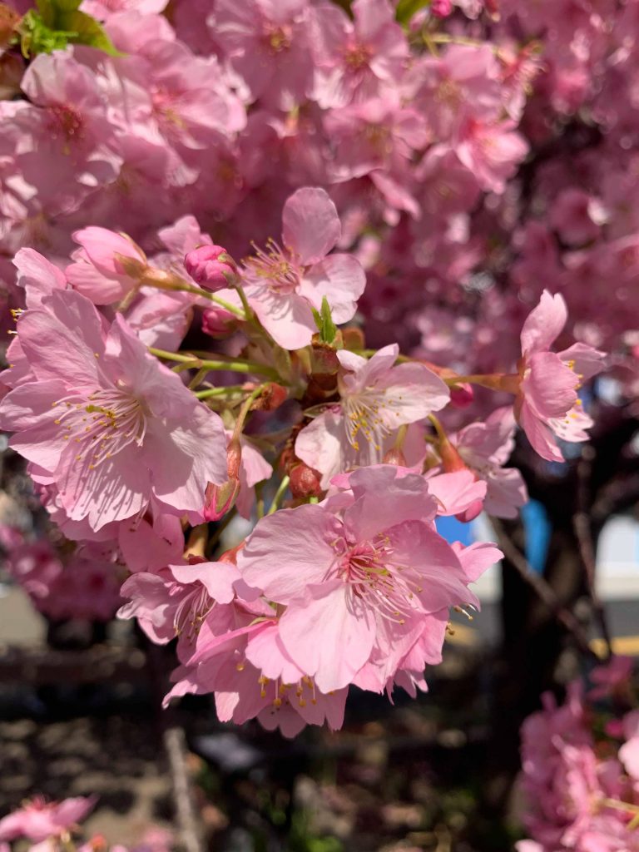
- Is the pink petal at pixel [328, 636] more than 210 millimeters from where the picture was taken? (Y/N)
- N
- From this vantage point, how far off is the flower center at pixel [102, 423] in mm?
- 129 millimeters
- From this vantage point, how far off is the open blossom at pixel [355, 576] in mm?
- 129 millimeters
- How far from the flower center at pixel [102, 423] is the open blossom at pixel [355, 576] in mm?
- 44 millimeters
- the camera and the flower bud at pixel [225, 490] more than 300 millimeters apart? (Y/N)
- N
